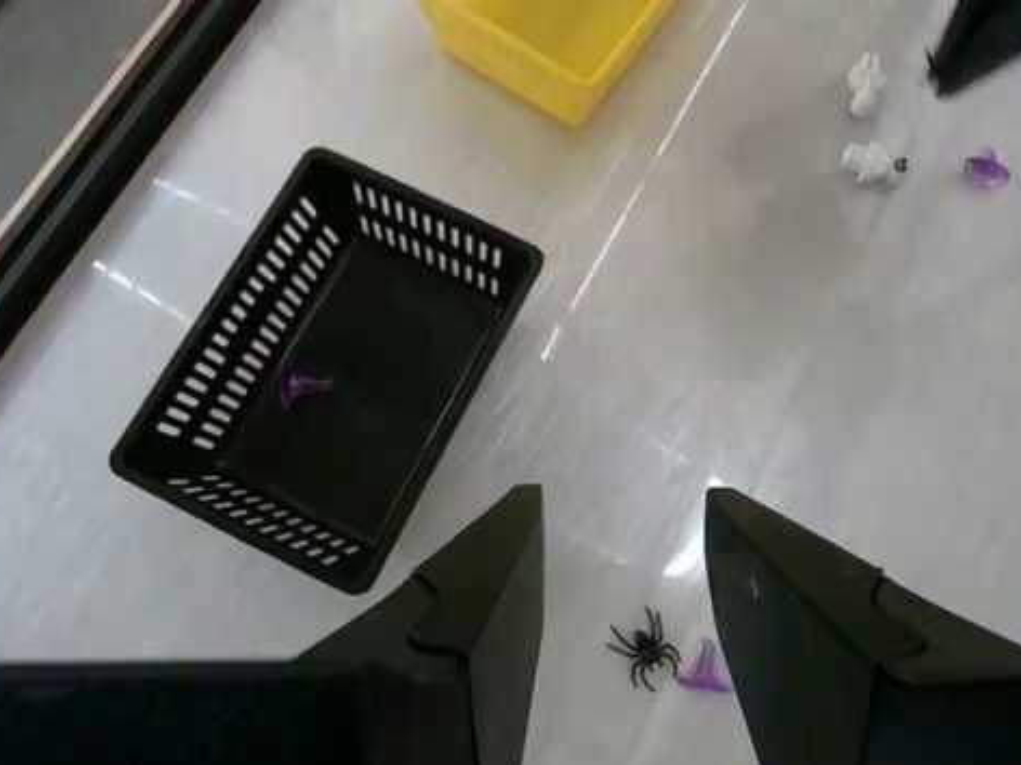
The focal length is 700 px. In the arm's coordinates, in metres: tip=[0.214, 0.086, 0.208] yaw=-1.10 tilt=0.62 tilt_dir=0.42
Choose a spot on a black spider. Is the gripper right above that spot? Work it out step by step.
Black spider: pixel (647, 649)
Where the gripper would land: (570, 563)
Gap right in the picture ≈ 0.034 m
Gap up in the picture ≈ -0.036 m
Picture right, in the arm's axes = (cos(yaw), sin(yaw)) = (cos(-1.10), sin(-1.10)) = (0.454, -0.891)
Picture up, in the arm's axes = (-sin(yaw), cos(yaw)) = (0.891, 0.454)
Move = gap right × picture right + gap up × picture up = 0.034 × (0.454, -0.891) + (-0.036) × (0.891, 0.454) = (-0.017, -0.047) m
New position = tip + move = (0.214, 0.086) + (-0.017, -0.047) = (0.197, 0.039) m
Length of the move = √((-0.017)² + (-0.047)²) = 0.050 m
Lined up (within 0.02 m)? 0.050 ≥ 0.02, so no
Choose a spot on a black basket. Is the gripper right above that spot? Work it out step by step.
Black basket: pixel (286, 435)
Where the gripper would land: (570, 563)
Gap right in the picture ≈ -0.130 m
Gap up in the picture ≈ 0.056 m
Picture right, in the arm's axes = (cos(yaw), sin(yaw)) = (cos(-1.10), sin(-1.10)) = (0.454, -0.891)
Picture up, in the arm's axes = (-sin(yaw), cos(yaw)) = (0.891, 0.454)
Move = gap right × picture right + gap up × picture up = -0.130 × (0.454, -0.891) + 0.056 × (0.891, 0.454) = (-0.009, 0.141) m
New position = tip + move = (0.214, 0.086) + (-0.009, 0.141) = (0.205, 0.227) m
Length of the move = √((-0.009)² + 0.141²) = 0.141 m
Lined up (within 0.02 m)? 0.141 ≥ 0.02, so no
